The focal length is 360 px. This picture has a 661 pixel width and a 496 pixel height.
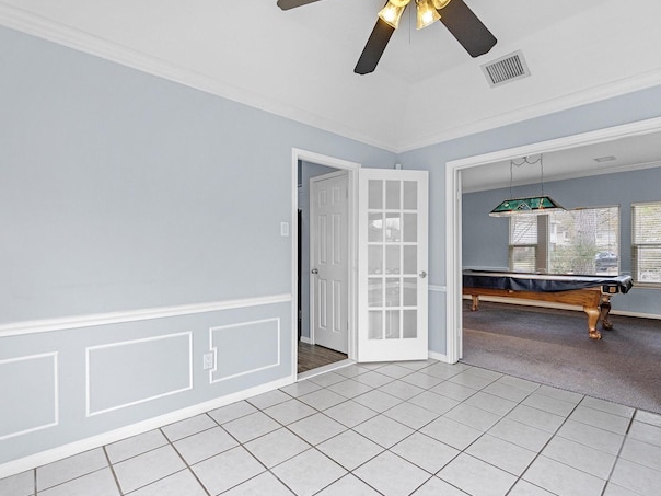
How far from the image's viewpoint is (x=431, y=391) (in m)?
3.09

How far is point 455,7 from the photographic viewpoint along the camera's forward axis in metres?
1.79

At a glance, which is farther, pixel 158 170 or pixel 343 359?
pixel 343 359

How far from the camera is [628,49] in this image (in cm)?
262

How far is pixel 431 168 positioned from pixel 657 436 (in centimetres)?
290

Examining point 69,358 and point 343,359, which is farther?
point 343,359

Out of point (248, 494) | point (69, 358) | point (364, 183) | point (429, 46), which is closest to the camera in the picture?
point (248, 494)

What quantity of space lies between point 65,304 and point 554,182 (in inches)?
325

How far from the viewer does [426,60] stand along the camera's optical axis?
321cm

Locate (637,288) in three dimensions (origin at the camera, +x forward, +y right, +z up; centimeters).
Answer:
(636, 542, -72)

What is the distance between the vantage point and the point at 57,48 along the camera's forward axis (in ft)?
6.90

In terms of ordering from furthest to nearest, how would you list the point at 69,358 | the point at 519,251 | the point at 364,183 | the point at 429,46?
the point at 519,251 > the point at 364,183 > the point at 429,46 > the point at 69,358

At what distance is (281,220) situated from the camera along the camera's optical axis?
319 centimetres

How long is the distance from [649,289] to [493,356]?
14.0 ft

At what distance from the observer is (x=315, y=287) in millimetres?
4459

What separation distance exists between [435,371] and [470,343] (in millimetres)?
1339

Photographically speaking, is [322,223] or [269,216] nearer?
[269,216]

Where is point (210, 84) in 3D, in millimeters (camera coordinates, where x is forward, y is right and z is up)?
(2729, -918, 1248)

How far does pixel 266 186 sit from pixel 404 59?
1.67 m

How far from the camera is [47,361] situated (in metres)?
2.05

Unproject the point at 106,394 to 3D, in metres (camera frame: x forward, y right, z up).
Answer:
(2.24, -1.42, -0.93)

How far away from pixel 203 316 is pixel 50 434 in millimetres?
1078

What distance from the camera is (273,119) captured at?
3139 mm
